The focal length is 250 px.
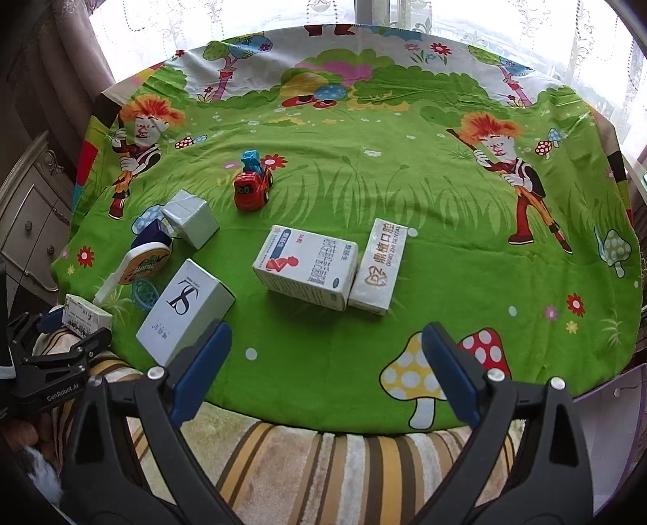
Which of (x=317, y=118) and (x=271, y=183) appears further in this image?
(x=317, y=118)

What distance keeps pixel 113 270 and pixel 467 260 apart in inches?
14.93

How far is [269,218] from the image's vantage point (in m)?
0.243

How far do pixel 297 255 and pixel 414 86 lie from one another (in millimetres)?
388

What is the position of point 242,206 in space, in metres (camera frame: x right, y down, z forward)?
(-0.087, -0.046, 0.242)

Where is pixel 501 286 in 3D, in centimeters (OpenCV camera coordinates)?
(15.9, 3.2, 18.6)

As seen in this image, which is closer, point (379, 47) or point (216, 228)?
point (216, 228)

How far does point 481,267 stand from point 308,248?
0.515 ft

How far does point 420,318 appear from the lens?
0.180 metres

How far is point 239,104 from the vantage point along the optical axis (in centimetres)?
37.9

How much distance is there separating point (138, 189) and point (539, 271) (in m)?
0.520

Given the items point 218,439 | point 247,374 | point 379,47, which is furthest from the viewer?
point 379,47

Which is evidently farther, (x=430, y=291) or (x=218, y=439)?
(x=430, y=291)

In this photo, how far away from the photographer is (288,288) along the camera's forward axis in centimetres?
17.9

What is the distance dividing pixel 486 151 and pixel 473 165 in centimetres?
5.4

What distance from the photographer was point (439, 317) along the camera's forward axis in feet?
0.587

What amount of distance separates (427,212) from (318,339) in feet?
0.519

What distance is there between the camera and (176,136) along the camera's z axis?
347 millimetres

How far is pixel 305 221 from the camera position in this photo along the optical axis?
0.237 meters

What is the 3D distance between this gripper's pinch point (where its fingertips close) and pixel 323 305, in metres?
0.059

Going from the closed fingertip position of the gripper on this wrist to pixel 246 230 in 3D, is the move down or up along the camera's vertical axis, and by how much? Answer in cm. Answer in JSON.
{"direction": "up", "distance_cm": 5.7}

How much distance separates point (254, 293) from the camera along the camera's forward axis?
20.1cm

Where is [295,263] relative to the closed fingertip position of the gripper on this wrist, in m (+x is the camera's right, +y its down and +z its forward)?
(-0.023, -0.029, 0.039)

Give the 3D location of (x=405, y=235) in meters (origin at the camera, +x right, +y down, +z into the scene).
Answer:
(0.066, -0.013, 0.203)

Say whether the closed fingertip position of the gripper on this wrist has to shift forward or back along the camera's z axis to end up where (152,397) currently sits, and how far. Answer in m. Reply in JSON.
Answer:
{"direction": "back", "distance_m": 0.078}

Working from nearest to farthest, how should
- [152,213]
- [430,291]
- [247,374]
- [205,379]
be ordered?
[205,379] < [247,374] < [430,291] < [152,213]

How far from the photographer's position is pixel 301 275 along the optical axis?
0.163 metres
